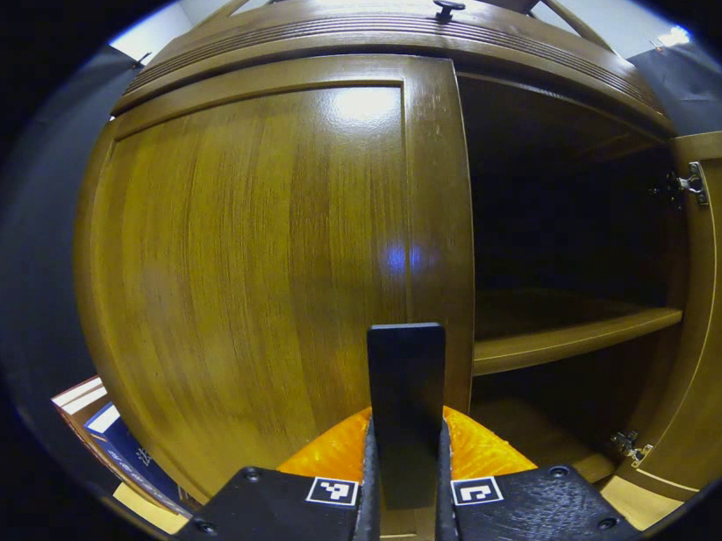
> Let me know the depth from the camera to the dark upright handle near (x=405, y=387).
10.0 centimetres
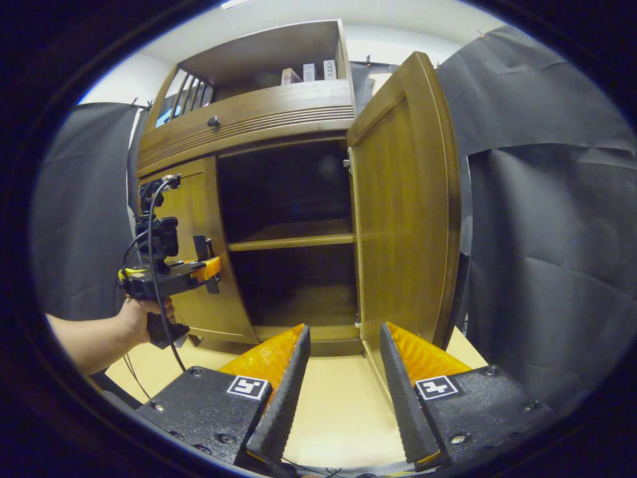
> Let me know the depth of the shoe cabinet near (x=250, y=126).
33.5 centimetres
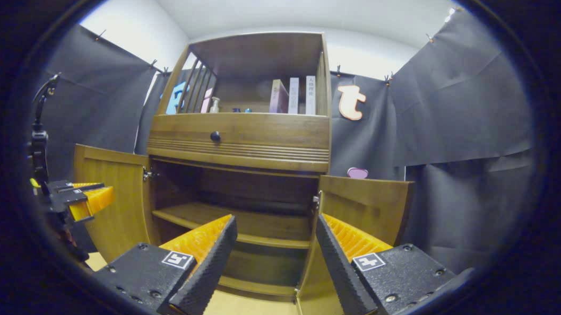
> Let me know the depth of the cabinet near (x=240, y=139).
38.9 centimetres
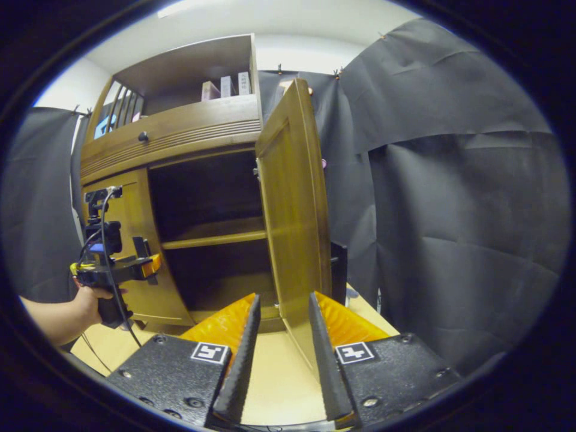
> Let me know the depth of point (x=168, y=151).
33.7 centimetres
